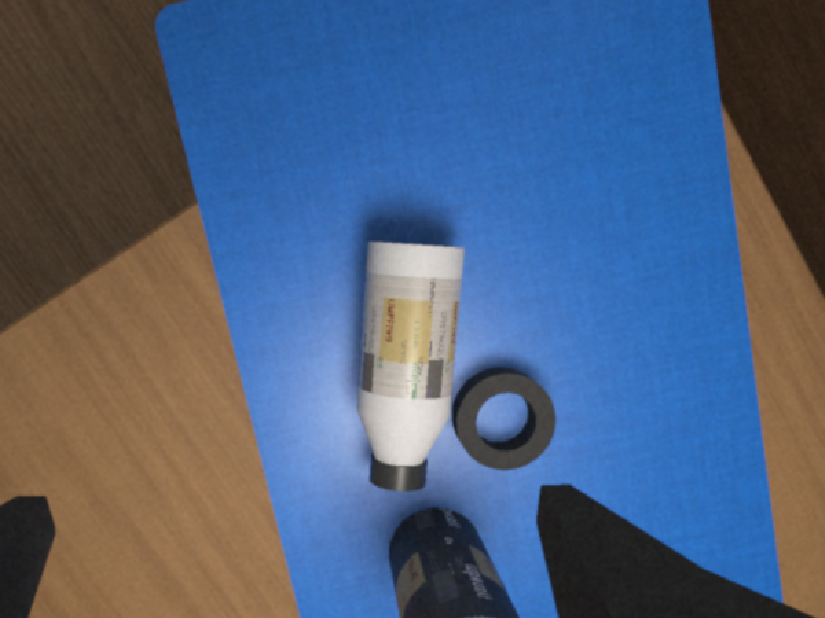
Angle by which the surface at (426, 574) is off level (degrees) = 90
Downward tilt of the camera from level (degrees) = 82
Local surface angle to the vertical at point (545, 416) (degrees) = 90
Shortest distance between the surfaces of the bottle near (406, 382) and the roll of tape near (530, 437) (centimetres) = 0.6
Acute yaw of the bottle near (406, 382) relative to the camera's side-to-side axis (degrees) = 86
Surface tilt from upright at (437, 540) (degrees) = 0
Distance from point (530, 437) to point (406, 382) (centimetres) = 8.5
